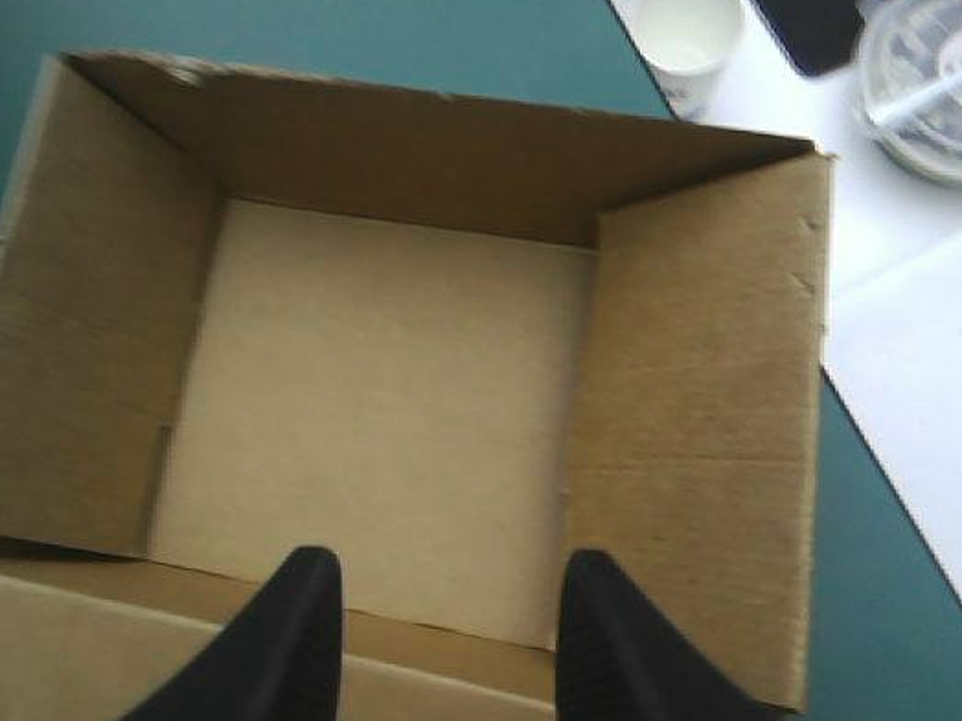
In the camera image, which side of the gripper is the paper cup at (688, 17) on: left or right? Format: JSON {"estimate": "right"}
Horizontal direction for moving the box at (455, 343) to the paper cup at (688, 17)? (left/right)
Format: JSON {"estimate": "right"}
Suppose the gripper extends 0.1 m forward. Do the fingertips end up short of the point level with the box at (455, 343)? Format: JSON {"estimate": true}
